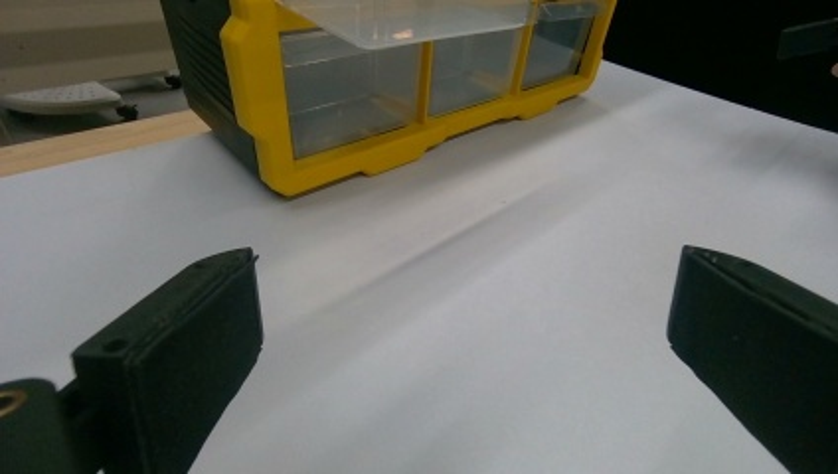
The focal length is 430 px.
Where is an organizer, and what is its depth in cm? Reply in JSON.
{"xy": [331, 91], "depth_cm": 27.8}
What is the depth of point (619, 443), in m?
0.180
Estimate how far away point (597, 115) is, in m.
0.456
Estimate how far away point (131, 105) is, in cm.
156.3
